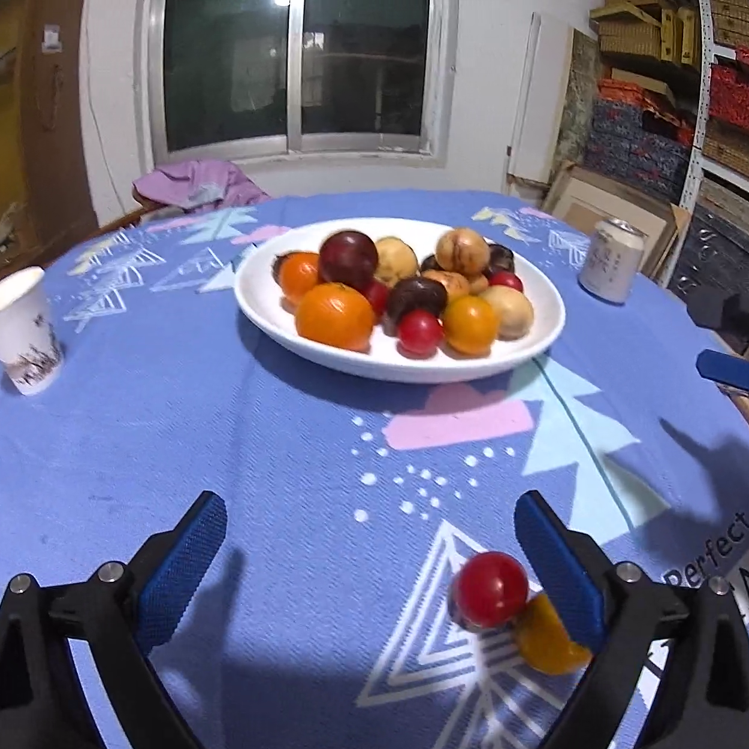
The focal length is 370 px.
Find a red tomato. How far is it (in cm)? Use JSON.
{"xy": [420, 331], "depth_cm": 22.1}
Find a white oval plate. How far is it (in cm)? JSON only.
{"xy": [250, 280], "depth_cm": 26.4}
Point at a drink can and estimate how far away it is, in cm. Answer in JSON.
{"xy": [616, 250], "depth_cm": 30.3}
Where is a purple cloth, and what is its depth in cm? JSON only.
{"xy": [196, 185], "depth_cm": 86.0}
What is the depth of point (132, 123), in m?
0.825
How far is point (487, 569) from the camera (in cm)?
12.1
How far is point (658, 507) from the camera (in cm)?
15.9
